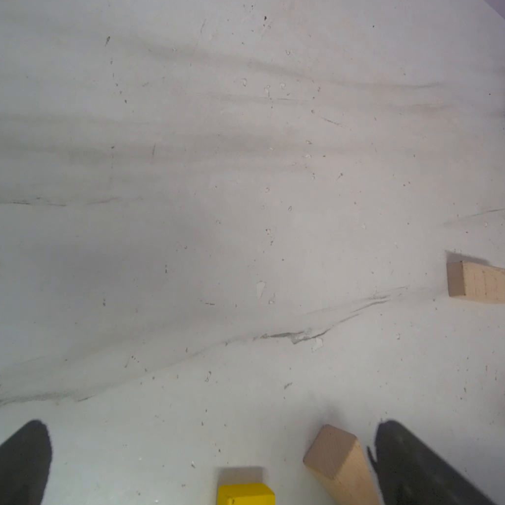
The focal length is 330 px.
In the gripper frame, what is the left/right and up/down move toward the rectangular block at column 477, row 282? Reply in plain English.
The alignment correction needed for the rectangular block at column 477, row 282 in the end effector's frame is 21.6cm right and 5.6cm down.
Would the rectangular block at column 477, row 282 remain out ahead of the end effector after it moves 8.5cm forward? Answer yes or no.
Yes
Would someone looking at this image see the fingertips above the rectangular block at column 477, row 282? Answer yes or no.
No.
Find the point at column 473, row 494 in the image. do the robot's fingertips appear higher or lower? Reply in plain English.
The robot's fingertips are higher in the image.
